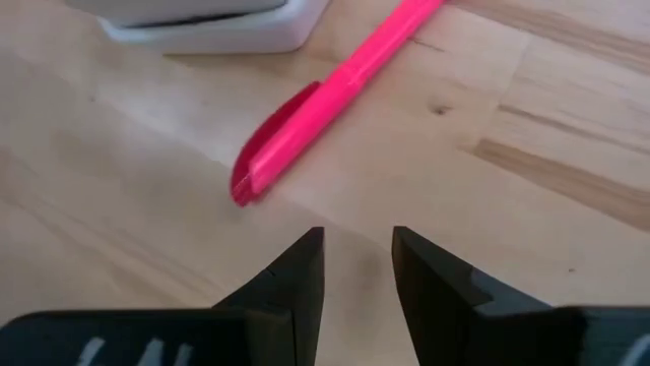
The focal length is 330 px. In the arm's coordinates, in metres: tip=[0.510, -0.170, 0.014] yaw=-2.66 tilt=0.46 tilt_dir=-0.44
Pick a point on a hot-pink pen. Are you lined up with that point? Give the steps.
Hot-pink pen: at (325, 92)
Where the gripper would land: (371, 232)
Error right in the image: about -0.014 m
Error up in the image: about 0.050 m
Image right, in the arm's axes = (cos(yaw), sin(yaw)) = (cos(-2.66), sin(-2.66)) = (-0.886, -0.463)
Image up, in the arm's axes = (-sin(yaw), cos(yaw)) = (0.463, -0.886)
Move = error right * image right + error up * image up = -0.014 * (-0.886, -0.463) + 0.050 * (0.463, -0.886) = (0.036, -0.038) m
New position = tip + move = (0.510, -0.170) + (0.036, -0.038) = (0.546, -0.208) m
Distance to move = sqrt(0.036^2 + (-0.038)^2) = 0.052 m
Lined up (within 0.02 m)? 0.052 >= 0.02, so no
